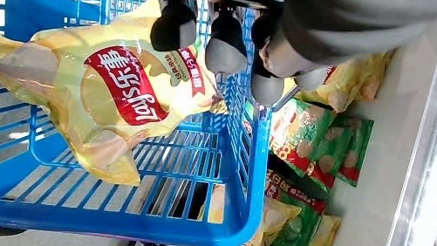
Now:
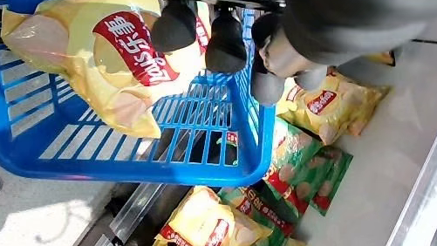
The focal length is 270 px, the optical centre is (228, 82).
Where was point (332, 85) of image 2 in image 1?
hidden
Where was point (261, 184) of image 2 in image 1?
[281, 165]
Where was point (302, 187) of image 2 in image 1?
[324, 161]
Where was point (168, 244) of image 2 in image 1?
hidden
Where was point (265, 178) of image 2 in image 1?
[283, 158]
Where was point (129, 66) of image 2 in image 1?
moved
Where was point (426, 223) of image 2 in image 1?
out of view
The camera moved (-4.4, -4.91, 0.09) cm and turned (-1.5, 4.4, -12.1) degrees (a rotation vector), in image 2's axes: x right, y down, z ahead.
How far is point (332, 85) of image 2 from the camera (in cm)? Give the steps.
Match in image 1: hidden, so can't triangulate
Estimated depth ≈ 69.8 cm
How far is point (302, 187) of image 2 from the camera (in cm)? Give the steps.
Match in image 1: (324, 161)
Lens distortion: small
With the camera's turn undone = (324, 161) rotated by (1.5, -4.4, 12.1) degrees = (283, 167)
Shift in y = 167 − 187 = -20 px
Pixels from centre = 167 − 82 = 85 px
Depth = (focal length × move down − pixels from centre × move ahead) ÷ shift = (270 × (-4.91) − 85 × 0.09) ÷ (-20) = (-1325.7 − 7.65) ÷ (-20) = -1333.35 ÷ (-20) = 66.7 cm
